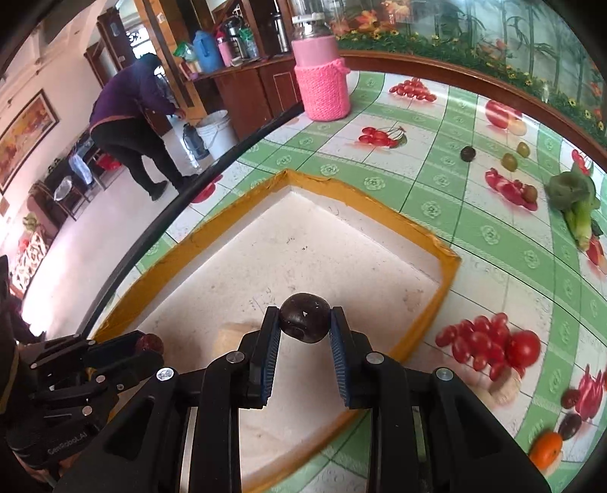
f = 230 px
Depth estimate for the spot at pixel x=400, y=161, please. Report lengths in inches. 10 inches.
Give me the range from the camera to the spot at pixel x=452, y=102. Report lengths in inches. 12 inches.
I'd like the distance from the camera to the spot at pixel x=257, y=386. Report lengths in inches. 3 inches.
Estimate the distance between the camera and the spot at pixel x=463, y=233. Report lengths in inches. 7 inches.
I need to know which of the spot at pixel x=185, y=269 and the spot at pixel x=361, y=362 is farther from the camera. The spot at pixel x=185, y=269.
